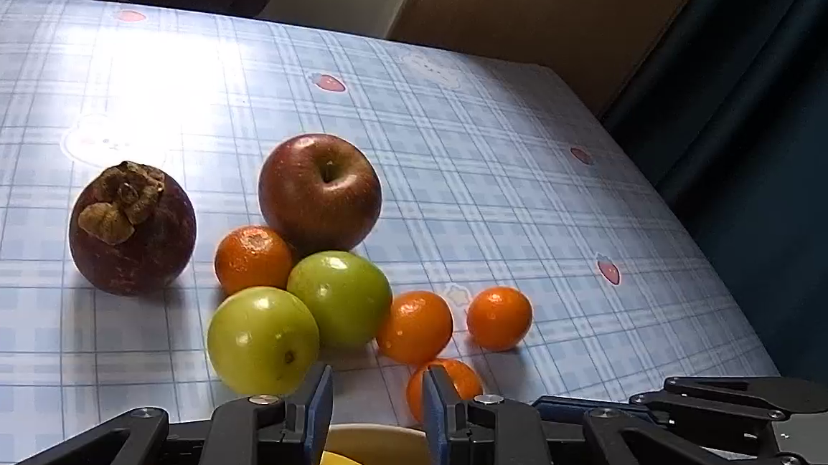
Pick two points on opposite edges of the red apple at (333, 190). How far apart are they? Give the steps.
Actual size ≈ 6.1 cm
Endpoints: (259, 200), (380, 185)
Size in pixels = √((380 - 259)² + (200 - 185)²) = 122 px
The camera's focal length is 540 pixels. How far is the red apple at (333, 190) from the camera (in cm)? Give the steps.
Distance from the camera = focal length × actual size / size in pixels = 540 × 6.1 / 122 = 27.0 cm
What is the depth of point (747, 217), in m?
0.503
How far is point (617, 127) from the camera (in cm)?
68.6
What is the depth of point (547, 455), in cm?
7.9
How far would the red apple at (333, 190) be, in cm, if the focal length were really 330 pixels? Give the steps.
Distance from the camera = focal length × actual size / size in pixels = 330 × 6.1 / 122 = 16.5 cm
